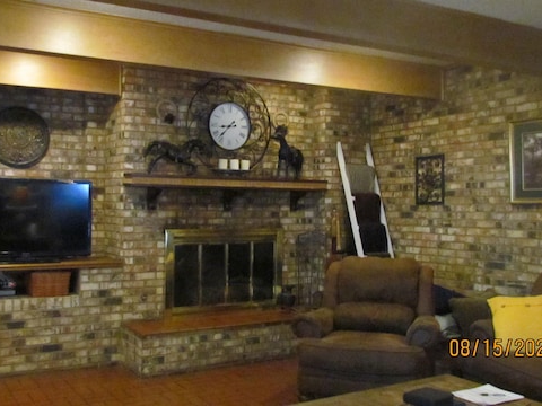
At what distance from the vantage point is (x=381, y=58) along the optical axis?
520 cm

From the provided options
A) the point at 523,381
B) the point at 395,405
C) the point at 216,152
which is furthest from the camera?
the point at 216,152

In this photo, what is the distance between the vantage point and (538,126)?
15.8ft

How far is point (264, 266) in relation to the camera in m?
5.95

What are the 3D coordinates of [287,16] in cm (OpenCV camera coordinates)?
(9, -103, 339)

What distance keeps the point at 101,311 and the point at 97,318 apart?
63 millimetres

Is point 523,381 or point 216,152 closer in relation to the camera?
point 523,381

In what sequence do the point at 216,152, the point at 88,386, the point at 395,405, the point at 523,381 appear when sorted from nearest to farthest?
the point at 395,405, the point at 523,381, the point at 88,386, the point at 216,152

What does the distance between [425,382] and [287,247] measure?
3.01 m

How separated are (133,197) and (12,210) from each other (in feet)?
3.25

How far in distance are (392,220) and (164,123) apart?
2.42 meters

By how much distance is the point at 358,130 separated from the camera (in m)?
6.25

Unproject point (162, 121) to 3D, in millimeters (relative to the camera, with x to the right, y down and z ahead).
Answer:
(-970, -729, 5398)

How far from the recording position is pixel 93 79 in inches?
199

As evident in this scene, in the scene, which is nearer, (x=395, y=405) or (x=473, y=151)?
(x=395, y=405)

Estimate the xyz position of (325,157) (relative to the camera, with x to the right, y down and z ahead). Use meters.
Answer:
(0.54, -0.45, 6.06)

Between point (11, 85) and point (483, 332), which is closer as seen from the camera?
point (483, 332)

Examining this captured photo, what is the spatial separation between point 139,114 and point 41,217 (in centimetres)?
121

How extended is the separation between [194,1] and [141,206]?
8.50ft

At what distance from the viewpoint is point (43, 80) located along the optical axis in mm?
4842

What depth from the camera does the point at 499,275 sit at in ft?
16.9

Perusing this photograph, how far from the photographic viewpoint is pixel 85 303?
510 centimetres

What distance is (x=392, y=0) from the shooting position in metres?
3.71
